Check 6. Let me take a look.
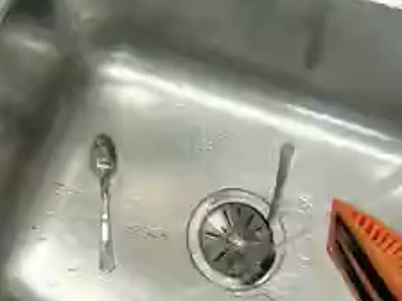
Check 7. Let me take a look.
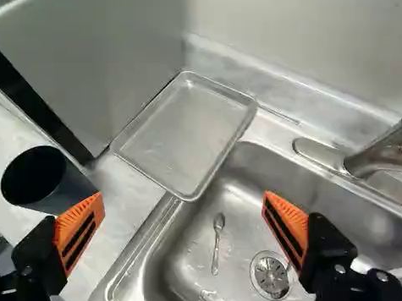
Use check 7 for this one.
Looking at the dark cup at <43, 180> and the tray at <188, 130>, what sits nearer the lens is the dark cup.
